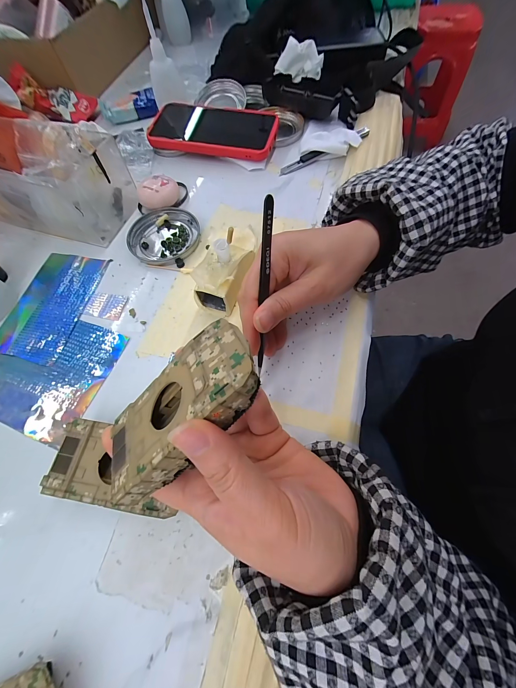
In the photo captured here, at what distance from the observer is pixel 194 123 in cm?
40.3

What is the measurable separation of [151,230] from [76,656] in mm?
355

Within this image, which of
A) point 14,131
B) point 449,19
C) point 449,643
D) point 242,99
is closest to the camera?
point 449,643

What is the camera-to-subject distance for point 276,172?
0.332 m

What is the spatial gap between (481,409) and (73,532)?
315 millimetres

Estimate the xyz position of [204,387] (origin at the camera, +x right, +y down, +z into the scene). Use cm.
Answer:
(-2.4, 2.0, 11.6)

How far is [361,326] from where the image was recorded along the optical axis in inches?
9.34

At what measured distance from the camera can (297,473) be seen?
5.96 inches

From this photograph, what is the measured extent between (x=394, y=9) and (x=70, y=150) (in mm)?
691

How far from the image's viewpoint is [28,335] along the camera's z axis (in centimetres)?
24.7

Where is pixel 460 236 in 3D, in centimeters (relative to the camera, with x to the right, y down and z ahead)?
(20.1, -10.7, 25.5)

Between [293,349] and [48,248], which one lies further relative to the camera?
[48,248]

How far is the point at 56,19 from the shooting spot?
371 millimetres

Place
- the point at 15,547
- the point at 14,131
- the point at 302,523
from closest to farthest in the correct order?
1. the point at 302,523
2. the point at 15,547
3. the point at 14,131

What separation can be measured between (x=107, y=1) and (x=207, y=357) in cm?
65.5

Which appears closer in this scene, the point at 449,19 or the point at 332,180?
the point at 332,180

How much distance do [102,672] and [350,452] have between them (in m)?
0.199

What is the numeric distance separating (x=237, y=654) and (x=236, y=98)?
1.964 ft

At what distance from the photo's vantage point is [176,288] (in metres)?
0.264

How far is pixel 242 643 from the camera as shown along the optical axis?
0.150 metres

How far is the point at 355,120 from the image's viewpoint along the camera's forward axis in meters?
0.349

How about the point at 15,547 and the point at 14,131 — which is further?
the point at 14,131

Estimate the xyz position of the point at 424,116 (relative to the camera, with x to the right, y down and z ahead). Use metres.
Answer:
(0.929, -1.270, 1.427)
